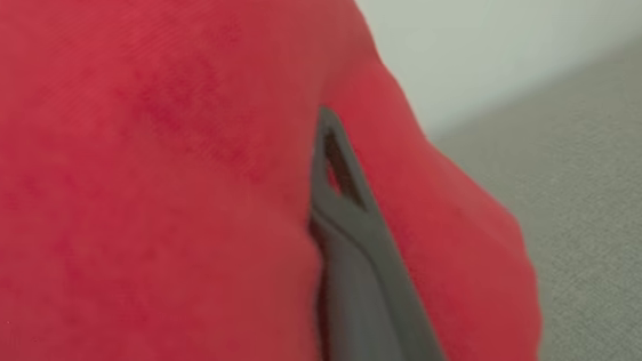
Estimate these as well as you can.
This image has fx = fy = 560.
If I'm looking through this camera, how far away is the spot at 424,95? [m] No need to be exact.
0.55 m
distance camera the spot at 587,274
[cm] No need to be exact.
38 cm
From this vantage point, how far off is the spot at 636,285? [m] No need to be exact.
0.37 m
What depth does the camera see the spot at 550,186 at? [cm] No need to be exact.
45 cm
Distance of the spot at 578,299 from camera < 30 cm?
no
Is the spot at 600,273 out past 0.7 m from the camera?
no
